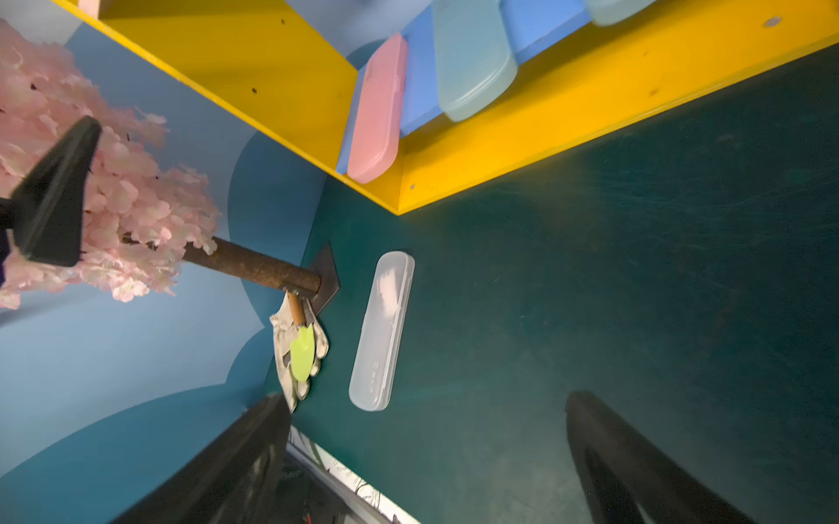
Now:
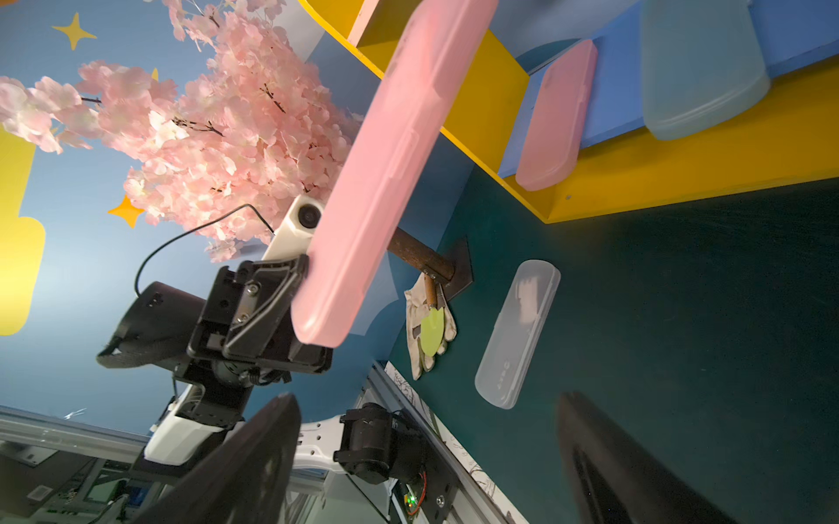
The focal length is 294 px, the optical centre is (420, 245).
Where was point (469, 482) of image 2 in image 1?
[355, 502]
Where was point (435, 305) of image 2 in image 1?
[304, 323]
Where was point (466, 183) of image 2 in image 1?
[323, 190]
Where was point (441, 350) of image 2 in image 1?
[314, 371]
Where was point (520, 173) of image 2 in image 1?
[350, 165]
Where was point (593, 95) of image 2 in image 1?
[406, 86]
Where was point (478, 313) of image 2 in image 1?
[348, 319]
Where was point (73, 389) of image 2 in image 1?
out of view
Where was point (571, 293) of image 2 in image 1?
[424, 277]
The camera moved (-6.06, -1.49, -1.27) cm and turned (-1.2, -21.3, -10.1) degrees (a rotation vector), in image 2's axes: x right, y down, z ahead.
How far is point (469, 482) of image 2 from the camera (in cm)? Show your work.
Match in image 1: (355, 502)
Lens distortion: small, but non-square pixels can throw off triangulation
Depth by eye ≈ 41.8 cm
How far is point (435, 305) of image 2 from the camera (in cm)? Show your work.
Match in image 1: (304, 323)
Lens distortion: small
Corrected for the turn = (304, 323) rotated by (1.2, 21.3, 10.1) degrees = (408, 300)
Disparity in x = 408 − 435 = -27 px
Pixels from centre = 408 − 420 = -12 px
Depth = (focal length × move right − pixels from centre × move ahead) ÷ disparity = (294 × (-6.06) − (-12) × (-1.27)) ÷ (-27) = (-1781.64 − 15.24) ÷ (-27) = -1796.88 ÷ (-27) = 66.6 cm
